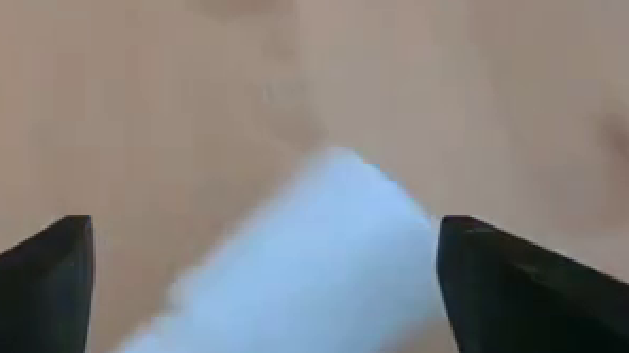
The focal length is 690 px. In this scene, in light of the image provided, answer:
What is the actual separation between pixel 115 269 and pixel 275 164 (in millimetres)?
48

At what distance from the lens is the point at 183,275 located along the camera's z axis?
0.170 meters

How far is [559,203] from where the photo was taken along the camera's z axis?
0.586ft

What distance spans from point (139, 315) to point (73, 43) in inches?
2.98

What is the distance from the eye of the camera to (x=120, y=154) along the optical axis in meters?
0.176

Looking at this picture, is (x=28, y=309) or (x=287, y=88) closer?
(x=28, y=309)

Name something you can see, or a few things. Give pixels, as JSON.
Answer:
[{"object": "bottle", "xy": [290, 317]}]

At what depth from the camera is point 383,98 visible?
0.595 feet

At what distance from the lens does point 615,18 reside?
18.8cm

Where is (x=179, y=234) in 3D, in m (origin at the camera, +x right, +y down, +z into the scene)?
(-0.034, 0.015, 0.173)

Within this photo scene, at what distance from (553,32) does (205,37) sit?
9.0 centimetres

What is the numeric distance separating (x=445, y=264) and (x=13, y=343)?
65mm

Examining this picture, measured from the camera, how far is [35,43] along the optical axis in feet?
0.590

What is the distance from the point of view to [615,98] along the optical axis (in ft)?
0.604

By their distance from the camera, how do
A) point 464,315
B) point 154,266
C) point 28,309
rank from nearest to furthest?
point 28,309 → point 464,315 → point 154,266

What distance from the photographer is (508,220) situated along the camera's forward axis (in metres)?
0.177

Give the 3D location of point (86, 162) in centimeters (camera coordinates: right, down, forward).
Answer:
(-6.0, -0.3, 17.5)

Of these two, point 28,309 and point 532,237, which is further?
point 532,237
